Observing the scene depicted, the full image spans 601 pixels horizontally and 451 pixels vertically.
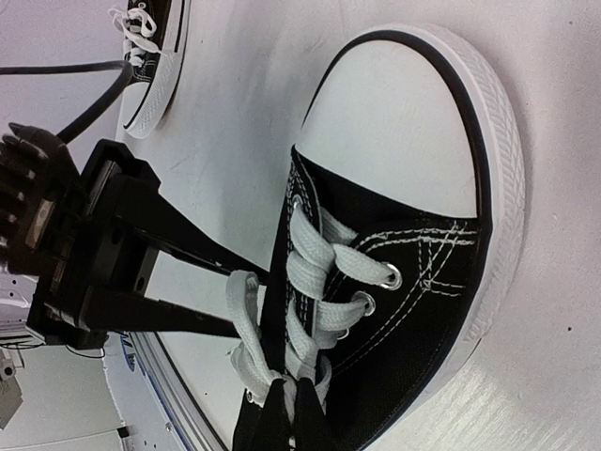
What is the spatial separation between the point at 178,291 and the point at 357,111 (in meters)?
0.263

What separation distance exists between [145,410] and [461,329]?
518 mm

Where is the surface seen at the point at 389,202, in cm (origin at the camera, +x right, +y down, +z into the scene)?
(2.6, -0.6, 8.7)

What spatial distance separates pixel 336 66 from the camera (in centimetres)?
9.6

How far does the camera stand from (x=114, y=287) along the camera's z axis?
0.144 m

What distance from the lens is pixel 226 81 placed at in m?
0.222

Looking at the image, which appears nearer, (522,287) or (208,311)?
(522,287)

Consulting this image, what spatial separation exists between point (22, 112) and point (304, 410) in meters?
0.641

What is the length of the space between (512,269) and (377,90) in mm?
65

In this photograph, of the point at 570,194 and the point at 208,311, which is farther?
the point at 208,311

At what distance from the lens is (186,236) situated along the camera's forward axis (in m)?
0.136

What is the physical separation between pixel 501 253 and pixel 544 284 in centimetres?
2.8

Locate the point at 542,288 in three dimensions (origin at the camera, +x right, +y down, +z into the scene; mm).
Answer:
(81, 20, 82)

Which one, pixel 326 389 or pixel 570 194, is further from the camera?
pixel 326 389

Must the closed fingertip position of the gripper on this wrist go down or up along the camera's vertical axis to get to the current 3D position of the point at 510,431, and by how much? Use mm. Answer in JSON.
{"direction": "down", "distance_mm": 25}

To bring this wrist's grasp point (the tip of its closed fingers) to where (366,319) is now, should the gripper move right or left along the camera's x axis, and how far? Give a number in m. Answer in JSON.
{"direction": "right", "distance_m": 0.022}

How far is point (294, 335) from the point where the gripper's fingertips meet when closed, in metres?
0.017

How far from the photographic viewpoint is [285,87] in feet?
0.569

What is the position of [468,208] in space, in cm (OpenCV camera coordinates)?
(4.5, -0.5, 7.5)

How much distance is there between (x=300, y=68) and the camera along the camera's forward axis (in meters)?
0.164

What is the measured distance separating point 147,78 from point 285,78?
0.616 ft

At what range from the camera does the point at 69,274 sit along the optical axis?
11.7 centimetres

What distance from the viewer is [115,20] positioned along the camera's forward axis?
0.919ft

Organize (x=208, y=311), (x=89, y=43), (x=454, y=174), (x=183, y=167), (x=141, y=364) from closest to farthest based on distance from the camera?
(x=454, y=174) < (x=208, y=311) < (x=183, y=167) < (x=141, y=364) < (x=89, y=43)

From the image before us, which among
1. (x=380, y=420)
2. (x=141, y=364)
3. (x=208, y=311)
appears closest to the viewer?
(x=380, y=420)

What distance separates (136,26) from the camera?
0.276 m

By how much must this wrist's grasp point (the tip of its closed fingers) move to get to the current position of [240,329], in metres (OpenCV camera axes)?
(-0.021, -0.014, 0.017)
